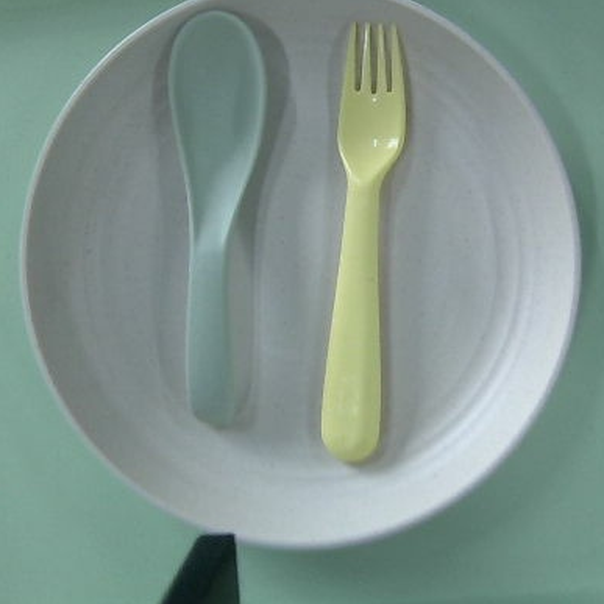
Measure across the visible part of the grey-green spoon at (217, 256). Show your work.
Actual span ~ 15.3 cm
Opposite edges: (217, 11), (217, 426)
Apparent span = 426 - 11 = 415 px
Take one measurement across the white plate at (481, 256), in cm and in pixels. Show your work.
Actual span ~ 19.5 cm
Opposite edges: (24, 262), (578, 262)
Apparent span = 578 - 24 = 554 px
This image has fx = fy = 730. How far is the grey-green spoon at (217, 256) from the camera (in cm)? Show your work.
Distance = focal length * actual span / apparent span = 730 * 15.3 / 415 = 26.9 cm
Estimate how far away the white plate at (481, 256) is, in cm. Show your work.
Distance = focal length * actual span / apparent span = 730 * 19.5 / 554 = 25.7 cm
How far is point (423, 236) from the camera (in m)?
0.275
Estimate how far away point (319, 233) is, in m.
0.277
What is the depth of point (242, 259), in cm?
27.7
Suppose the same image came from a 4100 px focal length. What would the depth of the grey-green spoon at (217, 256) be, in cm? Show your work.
Distance = focal length * actual span / apparent span = 4100 * 15.3 / 415 = 151.2 cm
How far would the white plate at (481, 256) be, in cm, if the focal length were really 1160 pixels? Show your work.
Distance = focal length * actual span / apparent span = 1160 * 19.5 / 554 = 40.8 cm
